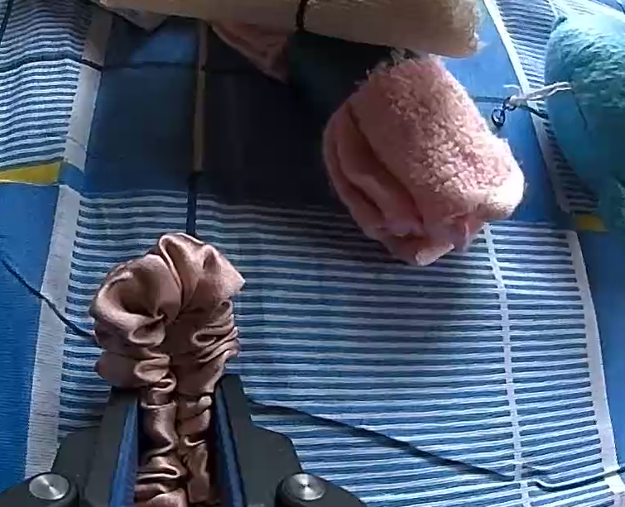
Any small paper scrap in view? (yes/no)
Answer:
no
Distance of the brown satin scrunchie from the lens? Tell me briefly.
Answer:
Roughly 10.7 cm.
